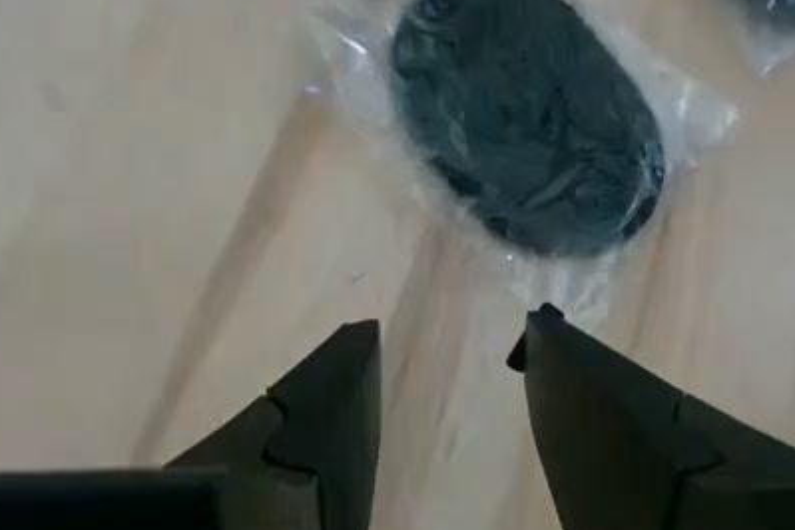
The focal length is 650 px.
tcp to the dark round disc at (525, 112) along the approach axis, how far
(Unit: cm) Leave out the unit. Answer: 10.3
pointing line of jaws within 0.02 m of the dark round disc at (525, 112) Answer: No
